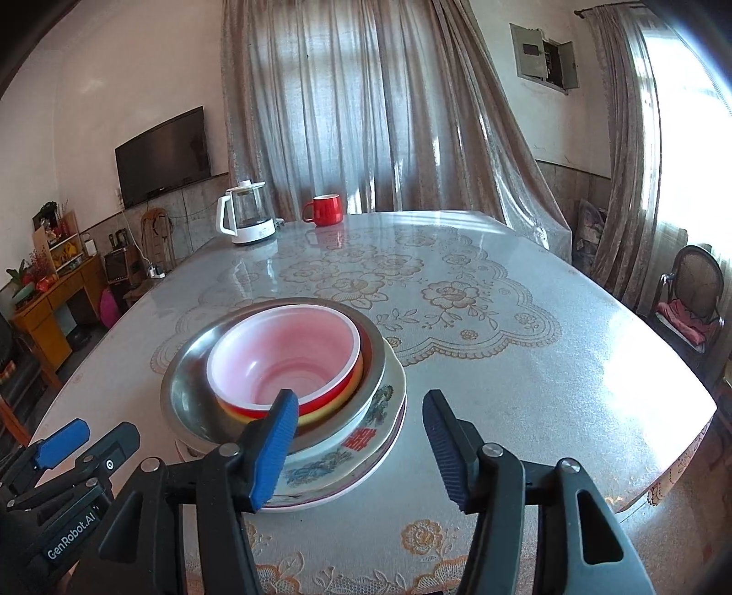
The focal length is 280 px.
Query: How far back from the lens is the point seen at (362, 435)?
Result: approx. 0.176 metres
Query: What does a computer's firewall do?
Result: A firewall monitors network traffic and blocks connections that its rules don't allow.
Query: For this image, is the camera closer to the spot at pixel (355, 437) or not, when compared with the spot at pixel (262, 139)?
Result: yes
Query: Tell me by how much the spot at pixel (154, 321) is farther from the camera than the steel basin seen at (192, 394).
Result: approx. 0.226 metres
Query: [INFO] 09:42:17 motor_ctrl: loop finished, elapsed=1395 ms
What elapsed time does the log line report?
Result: The log line reports an elapsed time of 1395 ms.
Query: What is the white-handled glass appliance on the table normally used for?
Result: Boiling water
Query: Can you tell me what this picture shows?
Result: A gripper is in front of a table holding a stack of bowls and plates, with a kettle and a mug farther back in a curtained room.
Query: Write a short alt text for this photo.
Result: Nested bowls and plates on a floral-patterned table in front of a gripper.
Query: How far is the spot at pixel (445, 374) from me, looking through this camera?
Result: approx. 0.266 metres
